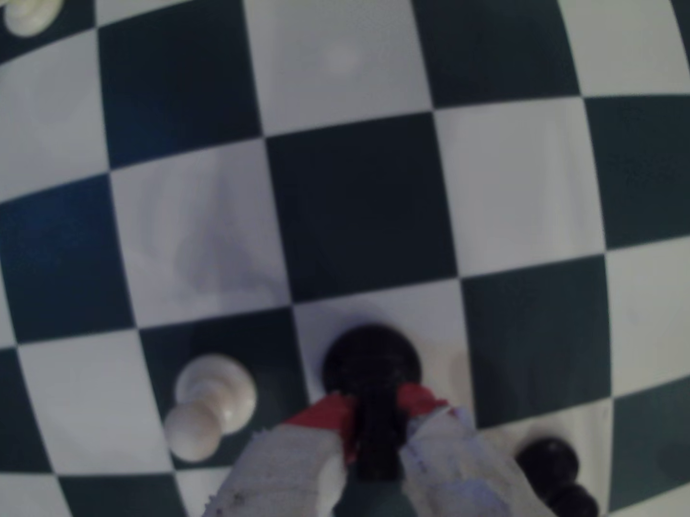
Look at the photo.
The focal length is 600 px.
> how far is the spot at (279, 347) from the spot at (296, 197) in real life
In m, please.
0.033
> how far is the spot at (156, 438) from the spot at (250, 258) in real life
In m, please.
0.051
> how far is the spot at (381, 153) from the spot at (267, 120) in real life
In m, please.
0.026
